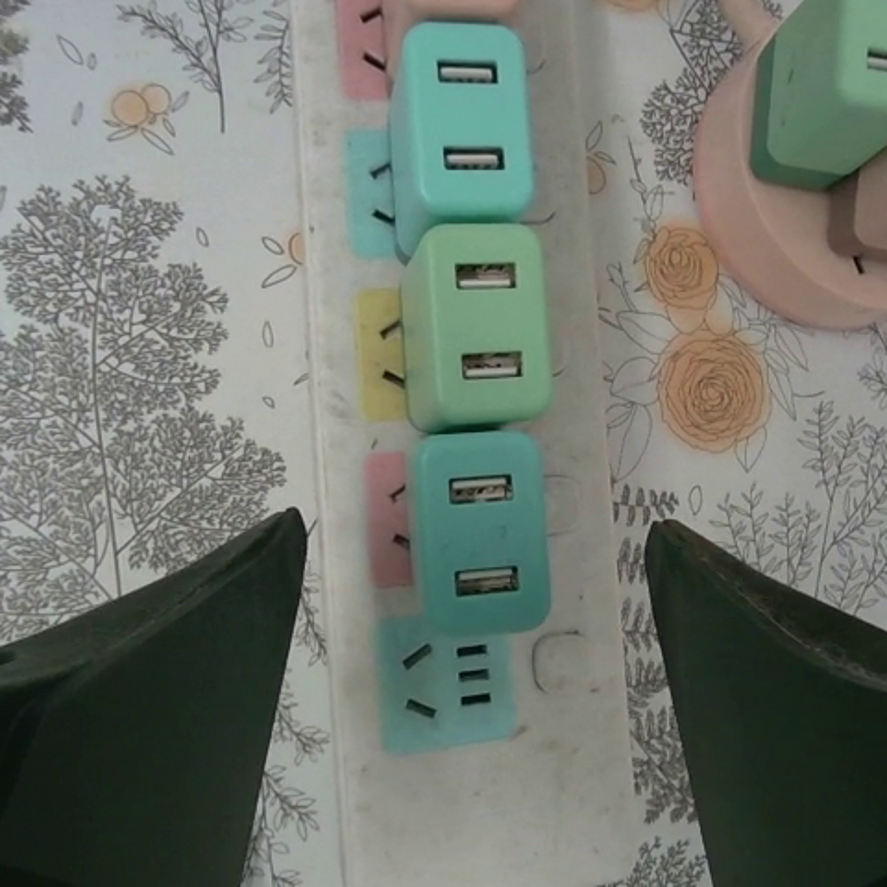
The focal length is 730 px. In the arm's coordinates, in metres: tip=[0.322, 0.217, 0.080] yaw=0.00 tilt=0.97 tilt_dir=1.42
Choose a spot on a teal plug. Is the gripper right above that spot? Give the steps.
Teal plug: pixel (479, 536)
Where the gripper would land: (473, 534)
Gap right in the picture: about 0.000 m
Gap up in the picture: about -0.001 m
Picture right, in the arm's axes = (cos(yaw), sin(yaw)) = (cos(0.00), sin(0.00)) = (1.000, 0.000)
Picture up, in the arm's axes = (-sin(yaw), cos(yaw)) = (0.000, 1.000)
Move = gap right * picture right + gap up * picture up = 0.000 * (1.000, 0.000) + (-0.001) * (0.000, 1.000) = (0.000, -0.001) m
Target = tip + move = (0.322, 0.217) + (0.000, -0.001) = (0.322, 0.216) m
Length of the move = sqrt(0.000^2 + (-0.001)^2) = 0.001 m
Lined up (within 0.02 m)? 0.001 < 0.02, so yes
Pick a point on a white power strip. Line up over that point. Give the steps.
White power strip: pixel (575, 464)
Where the gripper would land: (473, 534)
Gap right in the picture: about 0.036 m
Gap up in the picture: about 0.016 m
Picture right, in the arm's axes = (cos(yaw), sin(yaw)) = (cos(0.00), sin(0.00)) = (1.000, 0.000)
Picture up, in the arm's axes = (-sin(yaw), cos(yaw)) = (0.000, 1.000)
Move = gap right * picture right + gap up * picture up = 0.036 * (1.000, 0.000) + 0.016 * (0.000, 1.000) = (0.036, 0.016) m
Target = tip + move = (0.322, 0.217) + (0.036, 0.016) = (0.358, 0.233) m
Length of the move = sqrt(0.036^2 + 0.016^2) = 0.039 m
Already lined up (within 0.02 m)? 0.039 >= 0.02, so no
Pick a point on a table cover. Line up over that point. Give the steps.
Table cover: pixel (111, 370)
Where the gripper would land: (473, 534)
Gap right in the picture: about -0.089 m
Gap up in the picture: about 0.042 m
Picture right, in the arm's axes = (cos(yaw), sin(yaw)) = (cos(0.00), sin(0.00)) = (1.000, 0.000)
Picture up, in the arm's axes = (-sin(yaw), cos(yaw)) = (0.000, 1.000)
Move = gap right * picture right + gap up * picture up = -0.089 * (1.000, 0.000) + 0.042 * (0.000, 1.000) = (-0.089, 0.042) m
Target = tip + move = (0.322, 0.217) + (-0.089, 0.042) = (0.233, 0.259) m
Length of the move = sqrt((-0.089)^2 + 0.042^2) = 0.098 m
Already lined up (within 0.02 m)? 0.098 >= 0.02, so no
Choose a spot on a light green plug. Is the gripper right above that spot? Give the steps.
Light green plug: pixel (475, 324)
Where the gripper would land: (473, 534)
Gap right in the picture: about -0.001 m
Gap up in the picture: about 0.041 m
Picture right, in the arm's axes = (cos(yaw), sin(yaw)) = (cos(0.00), sin(0.00)) = (1.000, 0.000)
Picture up, in the arm's axes = (-sin(yaw), cos(yaw)) = (0.000, 1.000)
Move = gap right * picture right + gap up * picture up = -0.001 * (1.000, 0.000) + 0.041 * (0.000, 1.000) = (-0.001, 0.041) m
Target = tip + move = (0.322, 0.217) + (-0.001, 0.041) = (0.321, 0.258) m
Length of the move = sqrt((-0.001)^2 + 0.041^2) = 0.041 m
Lined up (within 0.02 m)? 0.041 >= 0.02, so no
